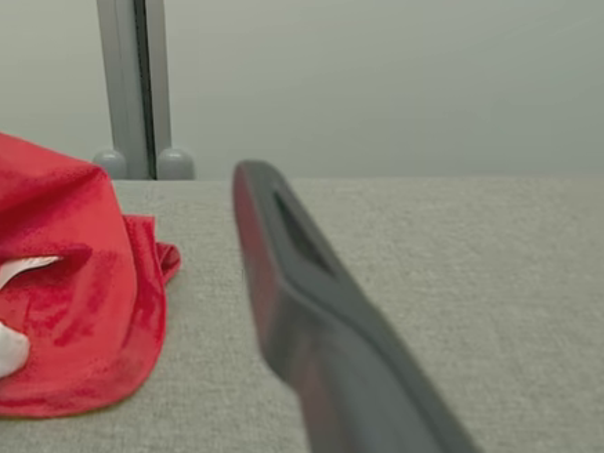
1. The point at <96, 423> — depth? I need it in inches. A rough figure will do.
It's roughly 10 in from the lens.
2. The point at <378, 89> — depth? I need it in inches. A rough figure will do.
It's roughly 27 in from the lens.
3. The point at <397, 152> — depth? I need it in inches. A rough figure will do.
It's roughly 28 in from the lens.
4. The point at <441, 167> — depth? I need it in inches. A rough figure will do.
It's roughly 29 in from the lens.
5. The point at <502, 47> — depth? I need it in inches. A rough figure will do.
It's roughly 26 in from the lens.
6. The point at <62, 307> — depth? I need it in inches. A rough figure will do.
It's roughly 11 in from the lens.
